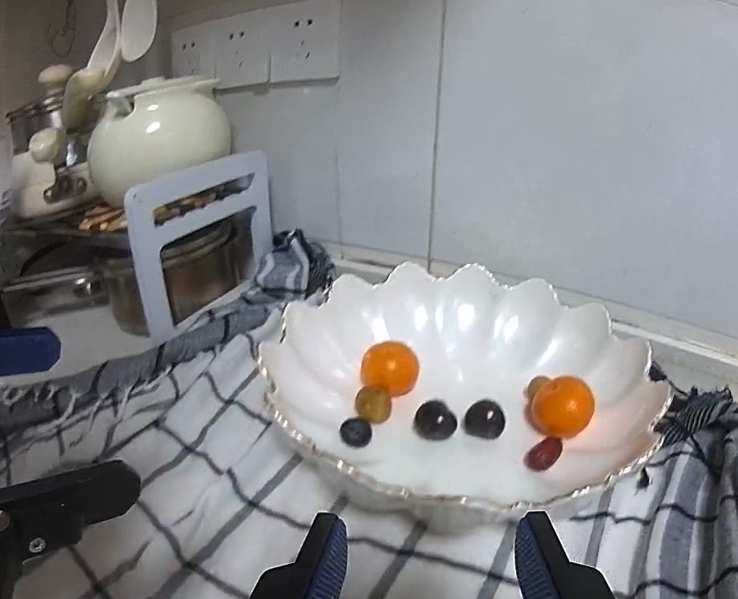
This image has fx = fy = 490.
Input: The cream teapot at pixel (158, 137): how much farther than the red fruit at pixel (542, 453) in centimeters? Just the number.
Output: 13.5
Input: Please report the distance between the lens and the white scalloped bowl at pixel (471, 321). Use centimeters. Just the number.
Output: 43.6
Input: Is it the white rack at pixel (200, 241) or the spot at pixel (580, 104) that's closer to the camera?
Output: spot at pixel (580, 104)
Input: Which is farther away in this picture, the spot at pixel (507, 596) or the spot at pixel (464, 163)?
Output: spot at pixel (464, 163)
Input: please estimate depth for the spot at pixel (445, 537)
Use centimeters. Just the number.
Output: 26.3
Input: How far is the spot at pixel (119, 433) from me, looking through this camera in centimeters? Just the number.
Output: 34.6
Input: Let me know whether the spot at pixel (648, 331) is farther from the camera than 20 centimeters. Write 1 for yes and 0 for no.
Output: 1
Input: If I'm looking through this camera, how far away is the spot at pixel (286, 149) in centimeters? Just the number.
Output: 53.5
